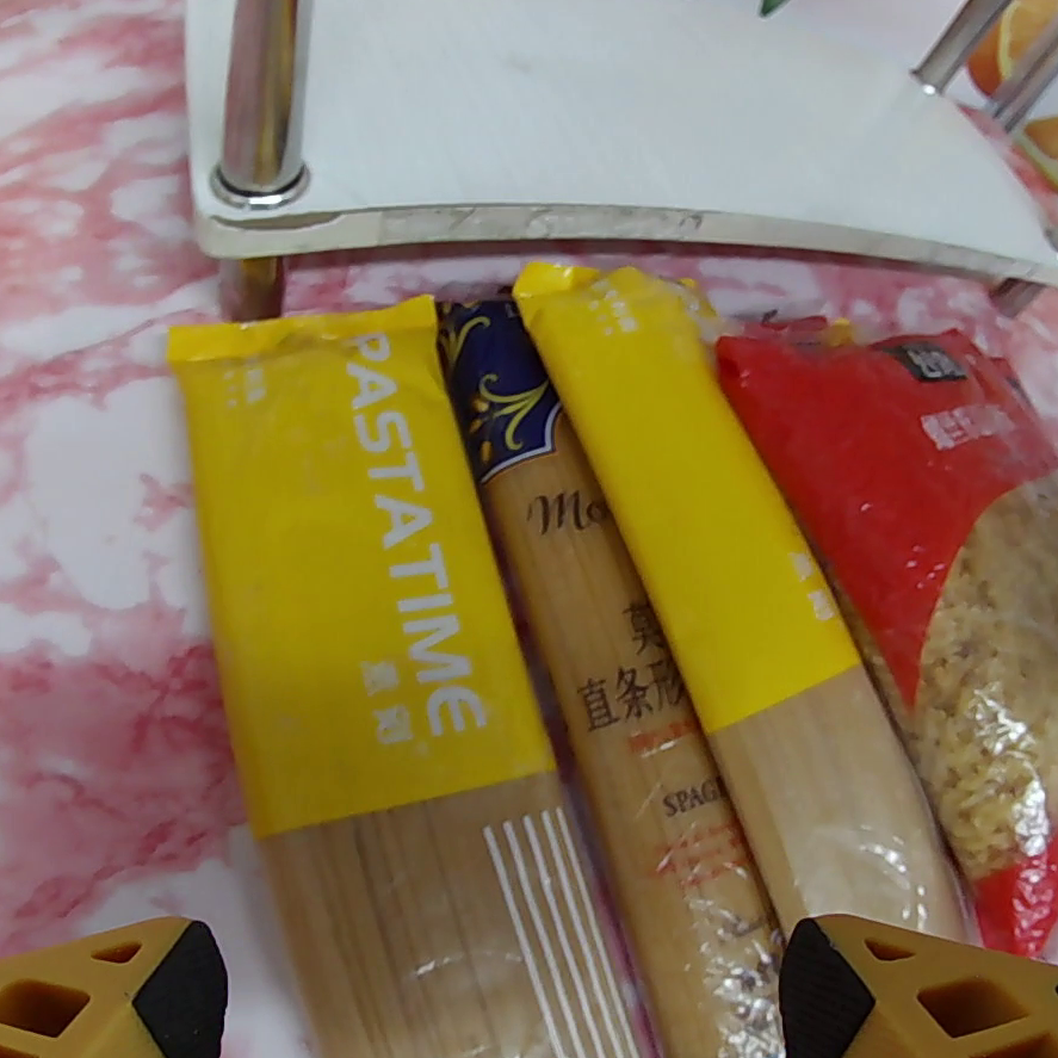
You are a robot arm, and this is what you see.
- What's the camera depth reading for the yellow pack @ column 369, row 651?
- 0.208 m
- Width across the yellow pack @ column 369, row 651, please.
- 0.082 m
